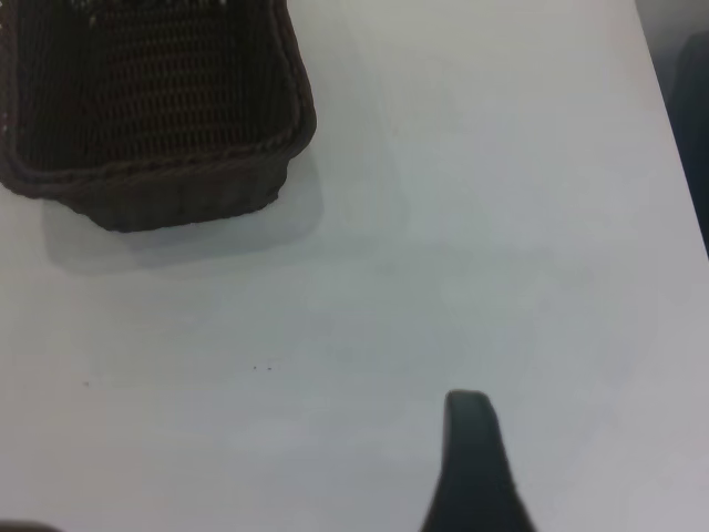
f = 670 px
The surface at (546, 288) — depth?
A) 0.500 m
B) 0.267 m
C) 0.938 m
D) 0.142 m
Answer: A) 0.500 m
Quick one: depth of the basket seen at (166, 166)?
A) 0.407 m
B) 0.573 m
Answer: A) 0.407 m
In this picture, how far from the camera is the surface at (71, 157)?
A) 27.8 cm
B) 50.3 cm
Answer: B) 50.3 cm
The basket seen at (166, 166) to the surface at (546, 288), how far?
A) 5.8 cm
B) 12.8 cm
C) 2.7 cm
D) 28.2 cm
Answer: D) 28.2 cm
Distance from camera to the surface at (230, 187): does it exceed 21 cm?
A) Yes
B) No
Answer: A) Yes
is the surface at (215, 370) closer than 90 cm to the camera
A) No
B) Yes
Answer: B) Yes
